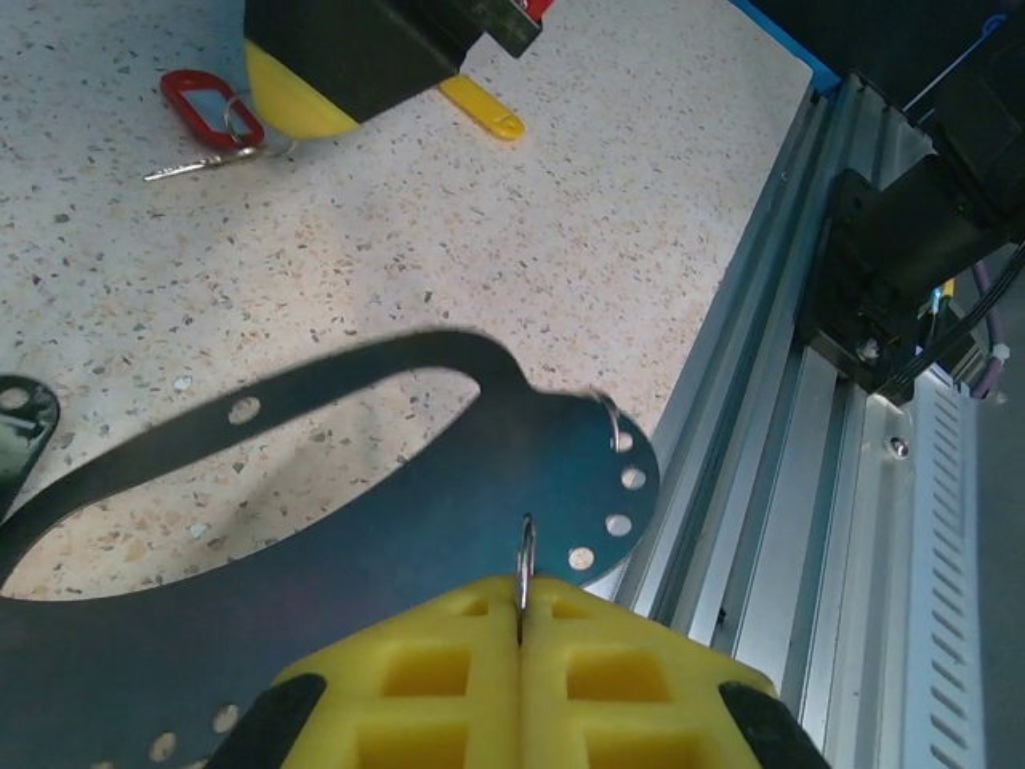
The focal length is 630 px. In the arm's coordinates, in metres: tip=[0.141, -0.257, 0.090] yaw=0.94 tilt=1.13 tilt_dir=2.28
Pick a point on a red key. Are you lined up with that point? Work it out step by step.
Red key: at (197, 95)
Going straight down, the gripper lands at: (379, 689)
Gap right in the image ≈ -0.094 m
Gap up in the image ≈ 0.184 m
Image right, in the arm's axes = (cos(yaw), sin(yaw)) = (cos(0.94), sin(0.94)) = (0.590, 0.808)
Image up, in the arm's axes = (-sin(yaw), cos(yaw)) = (-0.808, 0.590)
Move = gap right * image right + gap up * image up = -0.094 * (0.590, 0.808) + 0.184 * (-0.808, 0.590) = (-0.204, 0.033) m
Goal = tip + move = (0.141, -0.257) + (-0.204, 0.033) = (-0.063, -0.224) m
Length of the move = sqrt((-0.204)^2 + 0.033^2) = 0.207 m
Lined up (within 0.02 m)? 0.207 >= 0.02, so no
